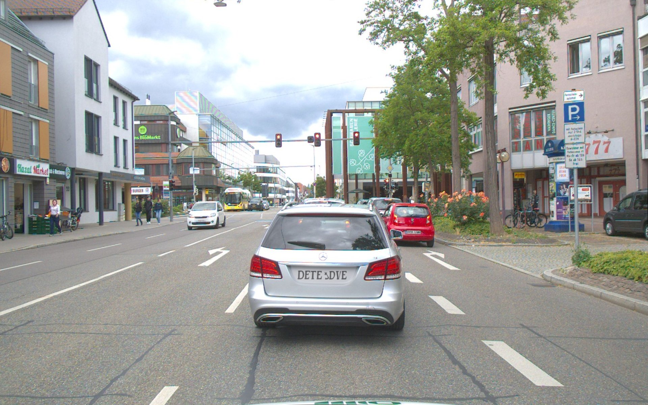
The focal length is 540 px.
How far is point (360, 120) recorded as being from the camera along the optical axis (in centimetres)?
7328

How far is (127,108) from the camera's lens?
47.2 meters

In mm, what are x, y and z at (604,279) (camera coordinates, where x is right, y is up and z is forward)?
(4943, -1371, 9775)

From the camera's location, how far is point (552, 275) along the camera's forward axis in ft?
36.3

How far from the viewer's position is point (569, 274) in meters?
10.9

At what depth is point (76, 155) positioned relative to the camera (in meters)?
31.1

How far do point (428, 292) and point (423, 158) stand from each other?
26.2 meters

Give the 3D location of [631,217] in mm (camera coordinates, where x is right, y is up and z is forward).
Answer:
(11819, -691, 21283)

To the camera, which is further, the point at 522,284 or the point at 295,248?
the point at 522,284

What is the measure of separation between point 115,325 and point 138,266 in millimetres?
6067

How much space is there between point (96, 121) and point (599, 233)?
2918 centimetres

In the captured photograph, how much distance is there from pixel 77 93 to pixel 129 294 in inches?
1028

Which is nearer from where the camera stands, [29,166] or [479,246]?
[479,246]

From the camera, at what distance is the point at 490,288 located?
9845 mm

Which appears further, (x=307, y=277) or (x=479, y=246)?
(x=479, y=246)

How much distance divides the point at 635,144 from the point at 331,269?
104 feet

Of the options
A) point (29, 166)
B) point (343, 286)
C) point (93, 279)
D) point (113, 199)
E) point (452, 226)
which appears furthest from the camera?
point (113, 199)

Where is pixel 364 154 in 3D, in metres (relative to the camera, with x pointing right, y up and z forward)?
(4.71, 5.79, 73.28)

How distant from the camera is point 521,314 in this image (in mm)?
7519

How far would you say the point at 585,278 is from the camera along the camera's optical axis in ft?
33.6

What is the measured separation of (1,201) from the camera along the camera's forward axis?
24011 millimetres

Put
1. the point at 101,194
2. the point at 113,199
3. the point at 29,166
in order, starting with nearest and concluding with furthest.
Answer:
the point at 29,166
the point at 101,194
the point at 113,199

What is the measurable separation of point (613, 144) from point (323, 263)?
32121 mm
